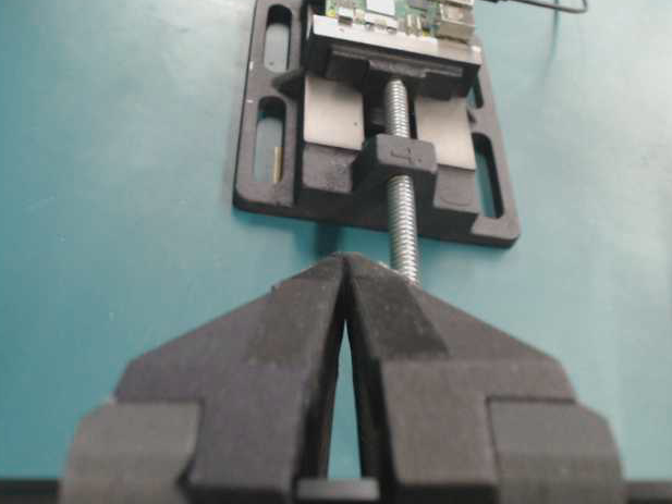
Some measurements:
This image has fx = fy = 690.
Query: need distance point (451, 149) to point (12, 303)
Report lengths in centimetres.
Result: ~24.6 centimetres
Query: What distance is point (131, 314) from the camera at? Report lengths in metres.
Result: ~0.321 metres
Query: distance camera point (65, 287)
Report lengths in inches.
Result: ~12.6 inches
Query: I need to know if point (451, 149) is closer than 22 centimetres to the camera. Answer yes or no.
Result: No
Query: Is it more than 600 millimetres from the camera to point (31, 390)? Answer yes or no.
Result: No
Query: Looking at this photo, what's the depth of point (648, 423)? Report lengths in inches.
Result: ~14.1 inches
